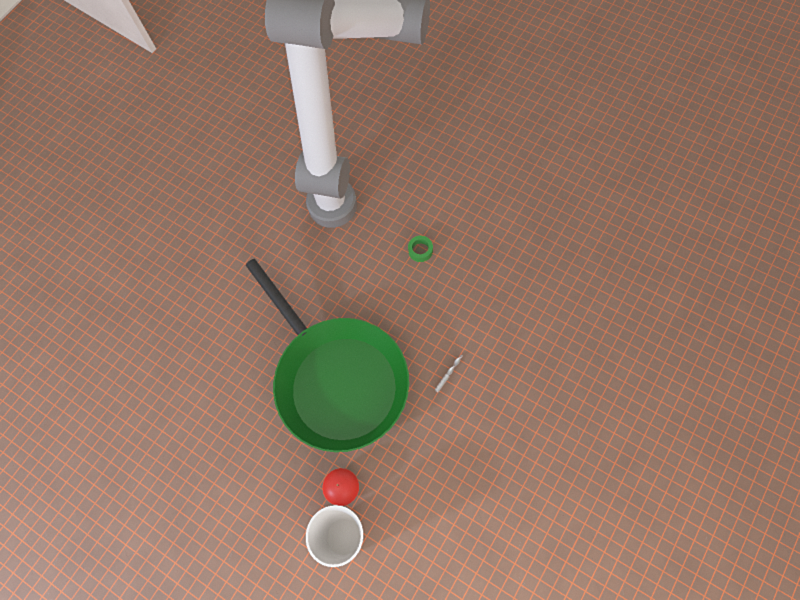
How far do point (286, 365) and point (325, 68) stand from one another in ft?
1.675

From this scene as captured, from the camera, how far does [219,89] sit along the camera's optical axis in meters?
1.437

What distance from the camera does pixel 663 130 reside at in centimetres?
133.0

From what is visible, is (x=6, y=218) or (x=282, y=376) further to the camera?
(x=6, y=218)

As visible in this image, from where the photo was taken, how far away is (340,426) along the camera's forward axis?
3.769 feet

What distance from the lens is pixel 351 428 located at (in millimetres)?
1146

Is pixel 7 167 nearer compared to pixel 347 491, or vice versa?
pixel 347 491

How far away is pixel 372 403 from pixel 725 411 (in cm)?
61.2

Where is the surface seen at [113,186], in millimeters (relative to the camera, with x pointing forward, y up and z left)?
(1363, 238, 601)

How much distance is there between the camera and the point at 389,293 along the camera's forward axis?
4.063 ft

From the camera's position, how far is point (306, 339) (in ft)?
3.881

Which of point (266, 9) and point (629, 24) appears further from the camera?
point (629, 24)

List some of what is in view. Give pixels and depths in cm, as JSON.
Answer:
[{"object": "pan", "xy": [336, 378], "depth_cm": 118.1}]

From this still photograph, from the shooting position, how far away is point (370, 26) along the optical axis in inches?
39.79

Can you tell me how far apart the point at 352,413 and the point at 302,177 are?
1.420 ft

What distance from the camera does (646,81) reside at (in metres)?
1.376

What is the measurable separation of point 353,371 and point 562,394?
1.232 feet

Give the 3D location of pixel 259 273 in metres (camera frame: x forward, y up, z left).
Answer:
(1.193, 0.049, 0.258)
